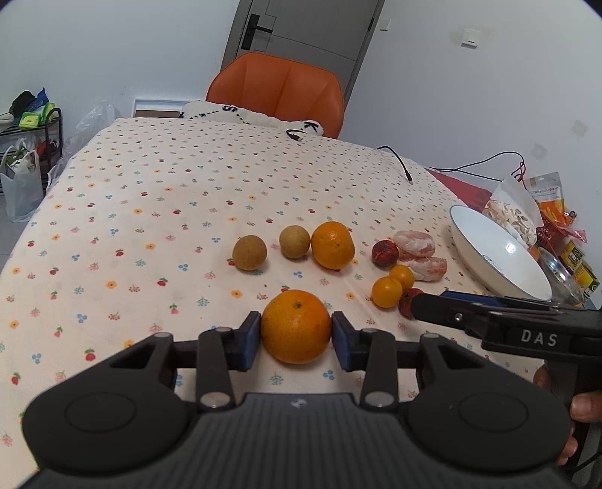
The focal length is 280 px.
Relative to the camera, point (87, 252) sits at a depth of 17 centimeters.
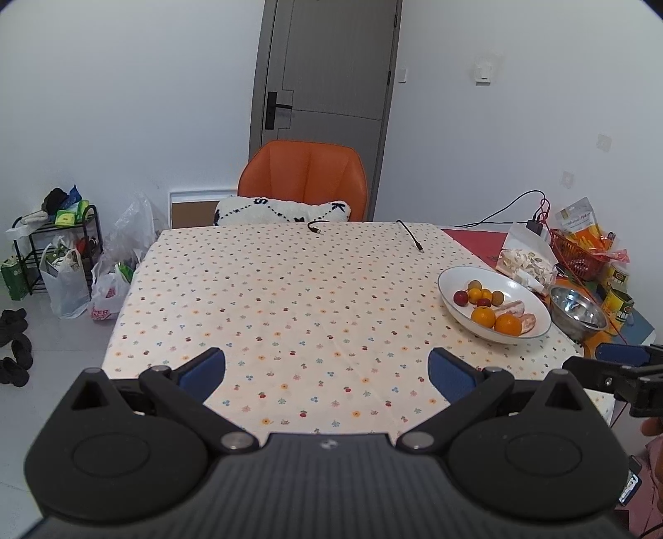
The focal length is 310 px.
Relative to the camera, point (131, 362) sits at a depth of 29 centimeters.
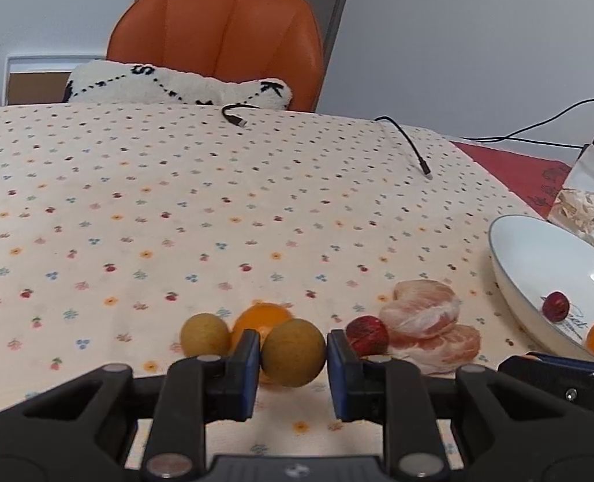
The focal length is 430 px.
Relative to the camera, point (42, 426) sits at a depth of 6 centimeters.
